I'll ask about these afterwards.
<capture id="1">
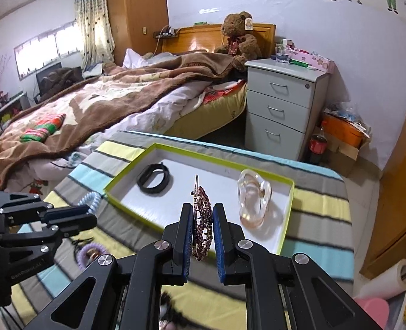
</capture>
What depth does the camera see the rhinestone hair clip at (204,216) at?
~4.7 inches
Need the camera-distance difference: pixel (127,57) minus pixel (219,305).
~59.6 inches
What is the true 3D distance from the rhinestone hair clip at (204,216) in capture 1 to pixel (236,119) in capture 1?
~43.6 inches
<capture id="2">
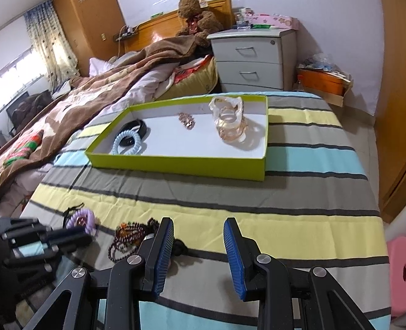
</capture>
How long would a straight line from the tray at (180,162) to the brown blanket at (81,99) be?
~46.4 inches
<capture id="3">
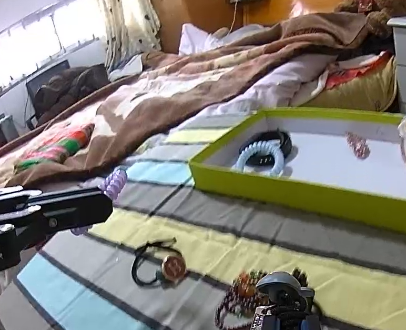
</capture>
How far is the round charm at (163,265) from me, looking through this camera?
~9.7 inches
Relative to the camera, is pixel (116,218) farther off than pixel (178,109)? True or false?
false
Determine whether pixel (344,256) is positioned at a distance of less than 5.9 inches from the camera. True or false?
false
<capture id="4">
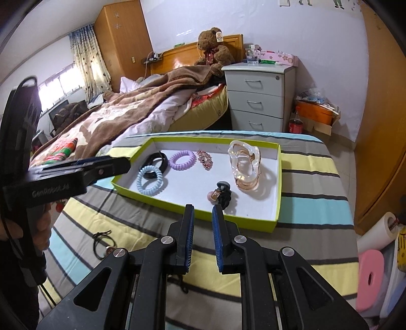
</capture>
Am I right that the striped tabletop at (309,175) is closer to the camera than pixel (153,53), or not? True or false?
true
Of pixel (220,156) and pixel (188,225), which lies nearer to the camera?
pixel (188,225)
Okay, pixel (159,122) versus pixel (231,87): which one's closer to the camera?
pixel (159,122)
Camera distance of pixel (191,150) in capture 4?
~13.0 inches
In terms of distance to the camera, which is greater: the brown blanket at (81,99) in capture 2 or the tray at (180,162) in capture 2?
the brown blanket
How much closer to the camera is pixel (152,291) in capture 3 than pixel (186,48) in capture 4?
41.9 inches
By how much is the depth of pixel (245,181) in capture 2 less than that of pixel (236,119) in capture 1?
37.3 inches
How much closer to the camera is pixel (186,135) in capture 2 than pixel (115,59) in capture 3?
95.3 inches
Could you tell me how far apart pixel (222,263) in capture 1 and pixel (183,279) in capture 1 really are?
~0.7 inches
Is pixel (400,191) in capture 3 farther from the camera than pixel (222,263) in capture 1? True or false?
true
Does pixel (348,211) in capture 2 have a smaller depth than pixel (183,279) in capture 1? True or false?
false
